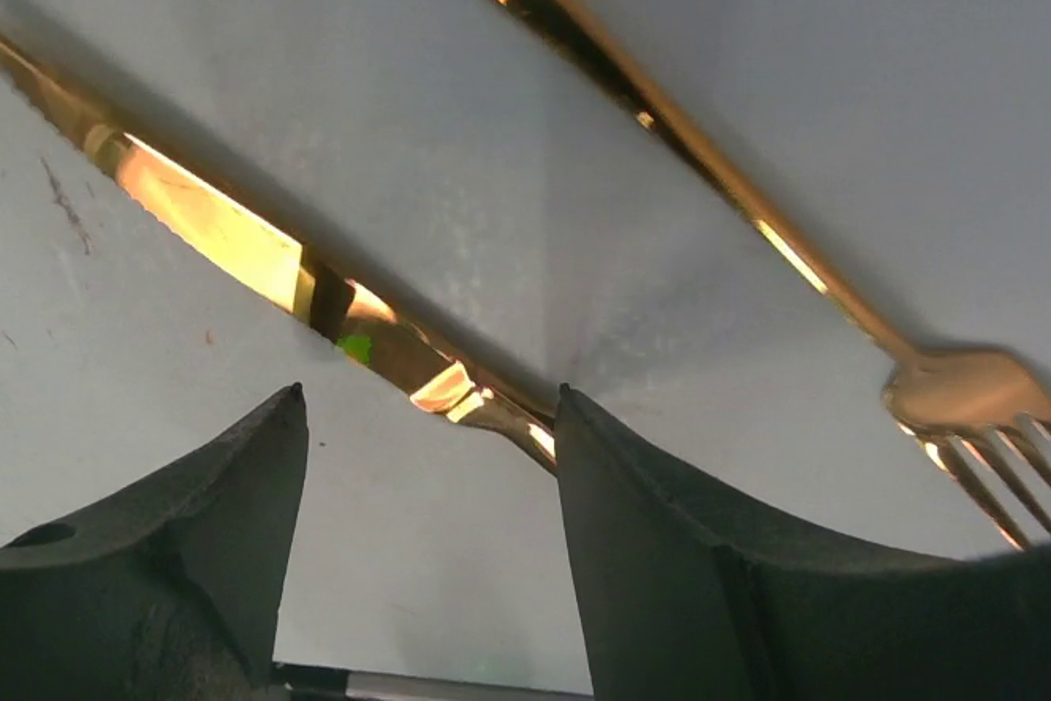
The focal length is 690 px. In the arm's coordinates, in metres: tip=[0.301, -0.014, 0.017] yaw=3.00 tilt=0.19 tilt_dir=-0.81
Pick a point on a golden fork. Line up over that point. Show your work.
Golden fork: pixel (969, 401)
Where the gripper would land: (433, 376)
Error right in the image ≈ 0.108 m
Error up in the image ≈ 0.012 m (as if seen from straight overhead; perspective puts the point's pixel below the landing spot)
Image right, in the arm's axes = (cos(yaw), sin(yaw)) = (cos(3.00), sin(3.00)) = (-0.990, 0.141)
Image up, in the arm's axes = (-sin(yaw), cos(yaw)) = (-0.141, -0.990)
Move = error right × image right + error up × image up = 0.108 × (-0.990, 0.141) + 0.012 × (-0.141, -0.990) = (-0.109, 0.003) m
Goal = tip + move = (0.301, -0.014) + (-0.109, 0.003) = (0.192, -0.011) m
Length of the move = √((-0.109)² + 0.003²) = 0.109 m
Lined up before the move (within 0.02 m)? 0.109 ≥ 0.02, so no
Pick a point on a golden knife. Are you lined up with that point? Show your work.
Golden knife: pixel (265, 253)
Where the gripper would land: (433, 376)
Error right in the image ≈ -0.033 m
Error up in the image ≈ 0.032 m
Image right, in the arm's axes = (cos(yaw), sin(yaw)) = (cos(3.00), sin(3.00)) = (-0.990, 0.141)
Image up, in the arm's axes = (-sin(yaw), cos(yaw)) = (-0.141, -0.990)
Move = error right × image right + error up × image up = -0.033 × (-0.990, 0.141) + 0.032 × (-0.141, -0.990) = (0.028, -0.036) m
Goal = tip + move = (0.301, -0.014) + (0.028, -0.036) = (0.329, -0.050) m
Length of the move = √(0.028² + (-0.036)²) = 0.046 m
Lined up (within 0.02 m)? 0.046 ≥ 0.02, so no
